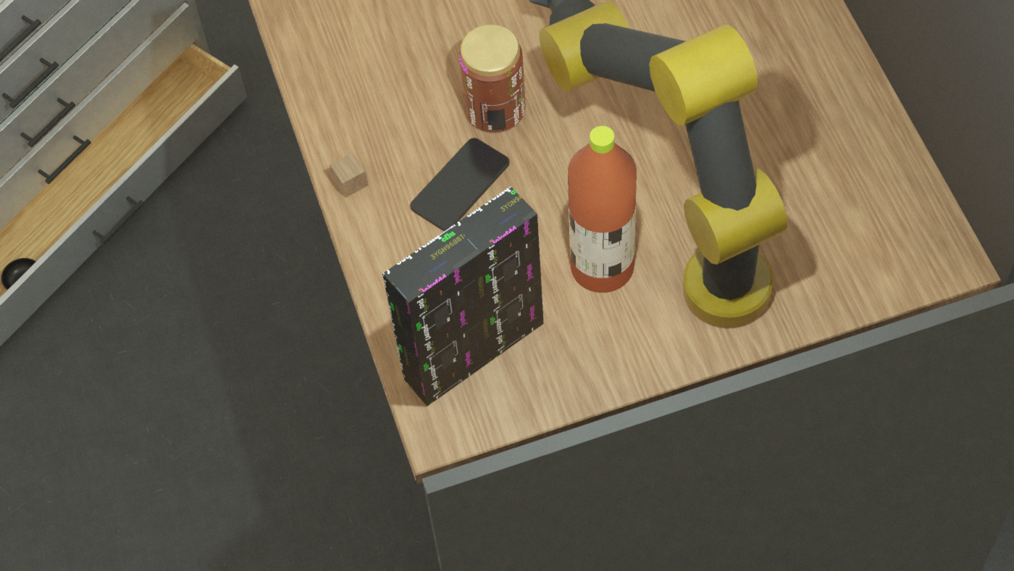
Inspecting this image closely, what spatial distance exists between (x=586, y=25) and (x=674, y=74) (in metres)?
0.28

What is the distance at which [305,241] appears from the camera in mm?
3653

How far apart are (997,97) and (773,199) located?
1.033 feet

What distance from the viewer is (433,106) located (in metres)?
2.71

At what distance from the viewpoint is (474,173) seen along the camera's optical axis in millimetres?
2642

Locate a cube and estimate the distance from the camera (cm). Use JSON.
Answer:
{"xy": [348, 174], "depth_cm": 261.5}

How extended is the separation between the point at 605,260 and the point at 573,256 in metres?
0.06

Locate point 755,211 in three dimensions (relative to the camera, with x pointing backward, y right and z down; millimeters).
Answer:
(-2332, 313, -93)

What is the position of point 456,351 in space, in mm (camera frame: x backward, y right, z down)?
(-2406, -65, 85)

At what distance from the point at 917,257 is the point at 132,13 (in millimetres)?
1670

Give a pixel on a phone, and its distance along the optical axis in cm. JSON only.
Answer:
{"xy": [460, 184], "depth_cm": 263.4}

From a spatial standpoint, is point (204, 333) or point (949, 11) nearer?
point (949, 11)

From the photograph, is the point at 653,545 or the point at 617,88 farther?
the point at 617,88

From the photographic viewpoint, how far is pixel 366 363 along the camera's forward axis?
3.51 m

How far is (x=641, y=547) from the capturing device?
7.999ft

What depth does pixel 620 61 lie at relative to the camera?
2.36m

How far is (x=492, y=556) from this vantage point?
90.31 inches

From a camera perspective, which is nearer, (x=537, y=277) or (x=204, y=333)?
(x=537, y=277)

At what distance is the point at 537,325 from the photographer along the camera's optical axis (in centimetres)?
251.4
